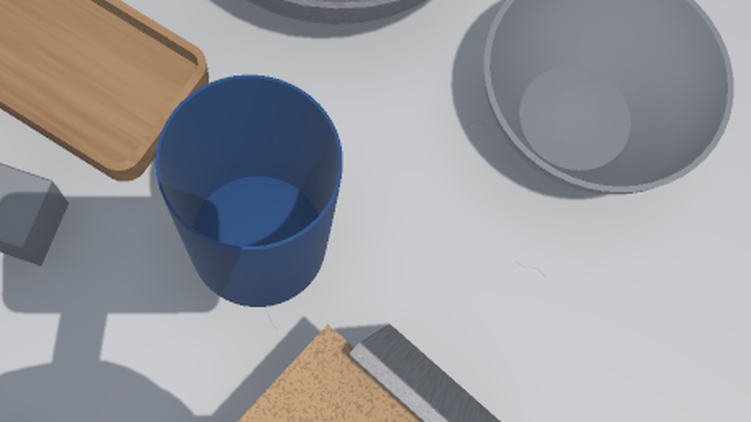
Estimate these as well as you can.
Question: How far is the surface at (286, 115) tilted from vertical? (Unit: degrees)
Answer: 1

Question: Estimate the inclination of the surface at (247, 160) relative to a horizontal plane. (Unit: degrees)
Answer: 89

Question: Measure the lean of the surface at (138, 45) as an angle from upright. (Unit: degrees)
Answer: 90

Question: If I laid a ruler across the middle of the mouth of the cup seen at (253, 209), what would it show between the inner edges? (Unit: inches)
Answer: 2.6

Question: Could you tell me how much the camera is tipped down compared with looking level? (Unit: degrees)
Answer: 71

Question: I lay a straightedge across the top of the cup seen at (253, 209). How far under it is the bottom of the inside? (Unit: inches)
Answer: 3.9

